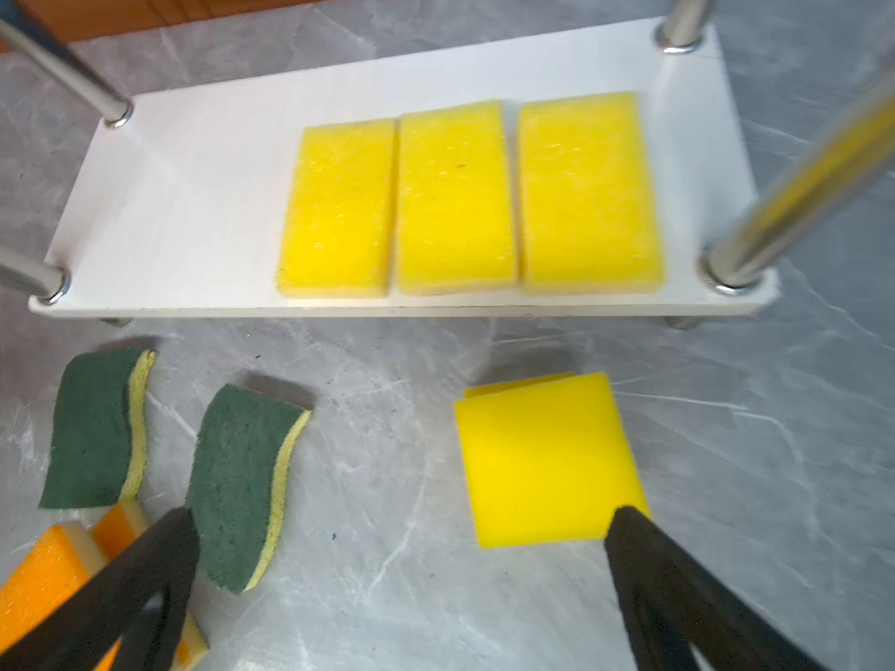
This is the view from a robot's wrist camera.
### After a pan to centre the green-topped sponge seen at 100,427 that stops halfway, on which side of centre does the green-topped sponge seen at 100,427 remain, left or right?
left

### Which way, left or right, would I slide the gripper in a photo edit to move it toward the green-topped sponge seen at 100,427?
left

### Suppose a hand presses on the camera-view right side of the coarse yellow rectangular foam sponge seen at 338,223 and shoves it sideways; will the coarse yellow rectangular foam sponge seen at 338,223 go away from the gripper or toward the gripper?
away from the gripper

